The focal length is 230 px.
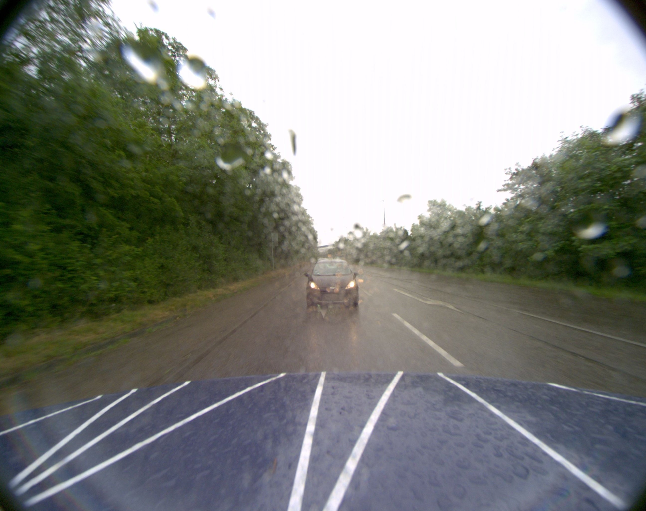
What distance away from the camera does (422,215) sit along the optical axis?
22.8 metres

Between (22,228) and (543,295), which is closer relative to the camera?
(22,228)

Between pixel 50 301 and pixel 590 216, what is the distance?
16.0 m

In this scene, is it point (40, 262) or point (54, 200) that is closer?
point (40, 262)

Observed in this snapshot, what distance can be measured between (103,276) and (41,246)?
1.36 m

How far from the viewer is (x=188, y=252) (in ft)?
30.3

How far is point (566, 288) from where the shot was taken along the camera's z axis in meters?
9.94

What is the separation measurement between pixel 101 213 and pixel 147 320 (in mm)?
4011

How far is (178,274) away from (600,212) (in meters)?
15.2

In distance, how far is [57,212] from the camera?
5654mm

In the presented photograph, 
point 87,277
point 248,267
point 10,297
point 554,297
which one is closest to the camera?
point 10,297

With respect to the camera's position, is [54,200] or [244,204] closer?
[54,200]

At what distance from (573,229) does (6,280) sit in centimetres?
1933

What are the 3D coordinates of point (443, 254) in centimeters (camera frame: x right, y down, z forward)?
(995, -27, 1897)

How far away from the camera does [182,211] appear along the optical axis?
10.5 m

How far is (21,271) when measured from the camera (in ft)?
12.9

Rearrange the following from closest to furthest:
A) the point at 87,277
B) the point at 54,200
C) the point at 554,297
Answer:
the point at 87,277, the point at 54,200, the point at 554,297

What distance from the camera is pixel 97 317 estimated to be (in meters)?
5.33

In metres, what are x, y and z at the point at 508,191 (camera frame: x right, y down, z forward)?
(9.94, -3.56, 12.22)

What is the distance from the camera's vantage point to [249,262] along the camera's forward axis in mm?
15482

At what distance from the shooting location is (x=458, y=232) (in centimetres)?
1815

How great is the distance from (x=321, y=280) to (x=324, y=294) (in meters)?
0.47

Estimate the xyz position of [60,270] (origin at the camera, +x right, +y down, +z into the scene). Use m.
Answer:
(-5.35, 0.26, 4.60)
